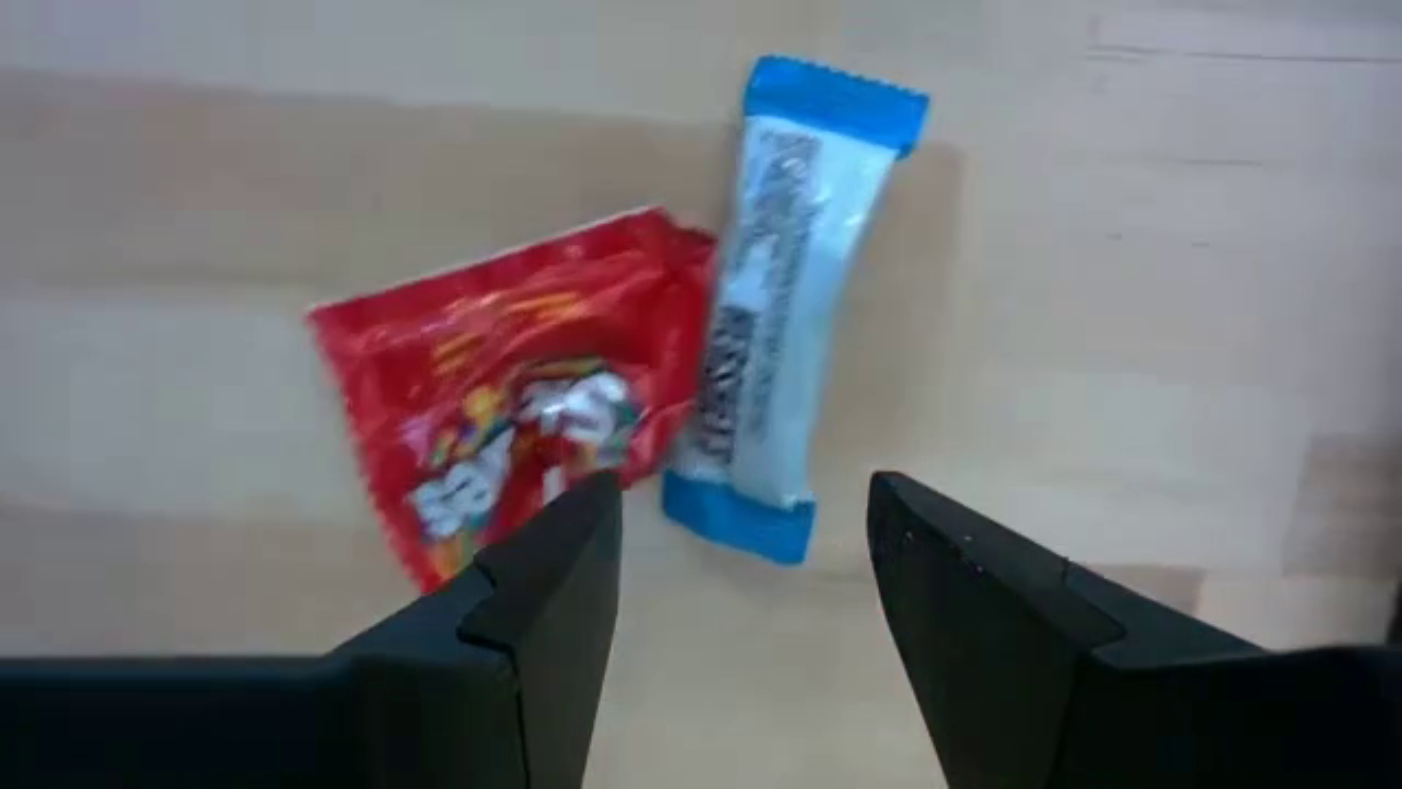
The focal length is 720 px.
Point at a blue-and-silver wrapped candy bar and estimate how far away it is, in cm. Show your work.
Pixel: (785, 332)
Opposite edges: (714, 541), (845, 70)
Size in the image = √((845 - 714)² + (541 - 70)²) = 489 px
True size ≈ 9.6 cm
Distance from the camera = focal length × true size / size in the image = 720 × 9.6 / 489 = 14.1 cm
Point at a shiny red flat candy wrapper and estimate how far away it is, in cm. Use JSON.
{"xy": [515, 406], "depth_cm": 13.6}
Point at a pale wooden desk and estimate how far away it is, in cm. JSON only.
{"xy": [1140, 261], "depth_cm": 15.1}
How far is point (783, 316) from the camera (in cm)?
13.1
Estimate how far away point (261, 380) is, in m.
0.150
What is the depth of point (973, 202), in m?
0.147
